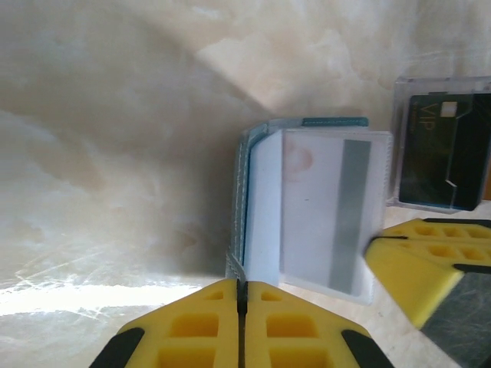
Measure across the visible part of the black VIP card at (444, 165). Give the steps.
Real size ≈ 8.5 cm
Opposite edges: (440, 206), (452, 95)
Size in the image = √((452 − 440)² + (206 − 95)²) = 112 px
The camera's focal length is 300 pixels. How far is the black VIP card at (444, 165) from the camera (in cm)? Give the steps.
Distance from the camera = focal length × real size ÷ size in the image = 300 × 8.5 ÷ 112 = 22.8 cm
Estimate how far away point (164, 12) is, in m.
0.12
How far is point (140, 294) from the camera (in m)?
0.15
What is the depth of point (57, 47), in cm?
10.6
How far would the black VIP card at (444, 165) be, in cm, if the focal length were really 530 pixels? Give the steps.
Distance from the camera = focal length × real size ÷ size in the image = 530 × 8.5 ÷ 112 = 40.2 cm
